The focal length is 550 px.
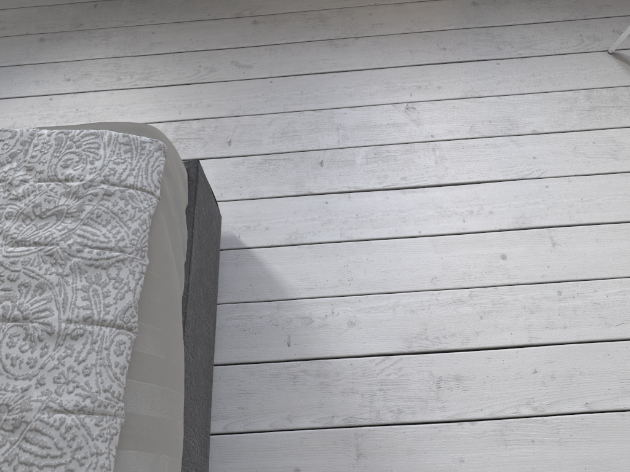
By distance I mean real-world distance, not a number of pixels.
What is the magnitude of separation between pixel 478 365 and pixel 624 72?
118 cm

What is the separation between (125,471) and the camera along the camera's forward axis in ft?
2.76

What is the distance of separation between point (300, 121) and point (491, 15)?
2.82ft

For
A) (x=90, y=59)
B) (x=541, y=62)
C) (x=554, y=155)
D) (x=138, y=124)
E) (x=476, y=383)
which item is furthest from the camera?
(x=90, y=59)

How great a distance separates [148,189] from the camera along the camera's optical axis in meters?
1.05

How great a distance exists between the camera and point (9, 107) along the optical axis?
1.97 meters

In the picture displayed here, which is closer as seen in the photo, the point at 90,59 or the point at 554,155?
the point at 554,155

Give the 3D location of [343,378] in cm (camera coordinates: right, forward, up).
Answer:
(7, 140, -37)

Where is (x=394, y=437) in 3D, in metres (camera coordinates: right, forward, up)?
(0.19, 1.32, -0.49)

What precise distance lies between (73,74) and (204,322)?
1243 mm

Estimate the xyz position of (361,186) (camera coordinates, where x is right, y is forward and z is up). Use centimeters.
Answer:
(14, 169, 15)

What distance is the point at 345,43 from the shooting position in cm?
202

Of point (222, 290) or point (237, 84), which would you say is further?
point (237, 84)

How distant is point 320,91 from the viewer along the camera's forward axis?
1906 mm

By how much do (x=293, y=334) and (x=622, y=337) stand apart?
851 mm

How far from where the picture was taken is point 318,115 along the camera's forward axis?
72.9 inches

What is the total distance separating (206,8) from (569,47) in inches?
54.2

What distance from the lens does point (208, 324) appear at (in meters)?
1.37

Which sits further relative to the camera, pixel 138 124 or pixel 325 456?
pixel 325 456

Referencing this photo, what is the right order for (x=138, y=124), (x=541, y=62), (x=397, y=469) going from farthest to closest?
(x=541, y=62)
(x=397, y=469)
(x=138, y=124)

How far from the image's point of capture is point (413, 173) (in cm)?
170

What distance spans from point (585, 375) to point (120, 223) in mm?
1153

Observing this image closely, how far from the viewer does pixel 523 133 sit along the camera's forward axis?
1.76m
